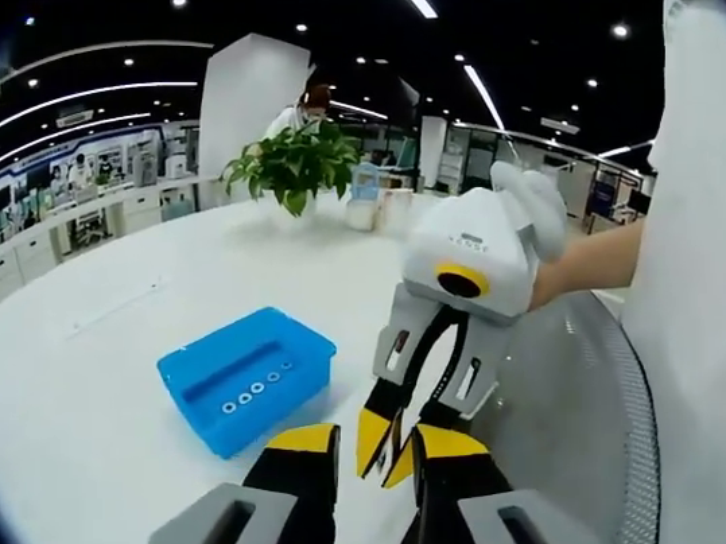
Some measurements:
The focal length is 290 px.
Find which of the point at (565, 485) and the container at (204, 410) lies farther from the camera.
The container at (204, 410) is further away.
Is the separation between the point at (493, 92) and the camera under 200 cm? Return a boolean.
False
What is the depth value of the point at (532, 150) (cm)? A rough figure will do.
The point at (532, 150) sits about 431 cm away.
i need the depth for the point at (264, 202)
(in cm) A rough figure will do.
Maybe 120 cm.
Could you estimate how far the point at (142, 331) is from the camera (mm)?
That's 343 mm.
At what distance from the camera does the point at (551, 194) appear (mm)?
About 113 mm from the camera.
